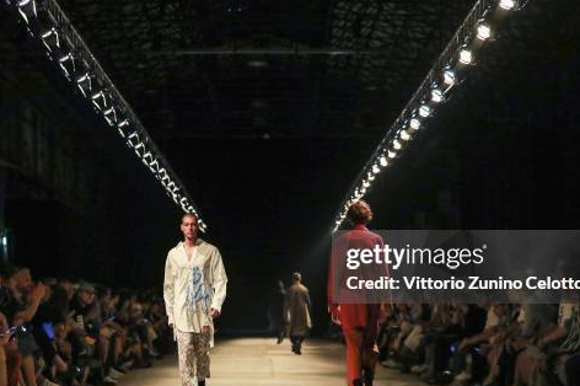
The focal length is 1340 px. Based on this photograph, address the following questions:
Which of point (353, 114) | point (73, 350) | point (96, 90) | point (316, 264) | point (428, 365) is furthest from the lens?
point (316, 264)

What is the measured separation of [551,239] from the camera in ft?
79.2

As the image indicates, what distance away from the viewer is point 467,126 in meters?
28.0

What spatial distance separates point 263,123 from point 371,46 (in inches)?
235

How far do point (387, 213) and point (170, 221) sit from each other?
6.20m

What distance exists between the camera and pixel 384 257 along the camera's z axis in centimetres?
991

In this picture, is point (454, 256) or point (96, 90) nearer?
point (96, 90)

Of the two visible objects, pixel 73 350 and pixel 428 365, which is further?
pixel 428 365

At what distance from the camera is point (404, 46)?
2806cm

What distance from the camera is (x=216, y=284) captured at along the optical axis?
34.1 feet

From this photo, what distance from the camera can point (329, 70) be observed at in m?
30.8

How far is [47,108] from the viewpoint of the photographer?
89.2ft

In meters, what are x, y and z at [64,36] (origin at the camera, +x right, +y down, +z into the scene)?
(-2.72, -1.89, 16.06)

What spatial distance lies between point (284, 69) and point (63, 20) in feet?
46.8

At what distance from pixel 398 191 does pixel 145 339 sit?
17574mm

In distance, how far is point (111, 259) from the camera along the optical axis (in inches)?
1310

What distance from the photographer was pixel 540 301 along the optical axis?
11.2m

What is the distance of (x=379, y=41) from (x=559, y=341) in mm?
18530

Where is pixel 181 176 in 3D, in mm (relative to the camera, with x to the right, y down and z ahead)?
(-2875, -438, 35324)

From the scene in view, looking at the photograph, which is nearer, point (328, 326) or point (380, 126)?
point (380, 126)

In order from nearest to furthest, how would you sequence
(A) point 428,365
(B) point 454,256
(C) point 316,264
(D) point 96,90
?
(A) point 428,365
(D) point 96,90
(B) point 454,256
(C) point 316,264

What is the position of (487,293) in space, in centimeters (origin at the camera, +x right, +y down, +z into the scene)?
(242, 123, 1647)

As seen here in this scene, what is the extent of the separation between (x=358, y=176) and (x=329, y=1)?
812 centimetres
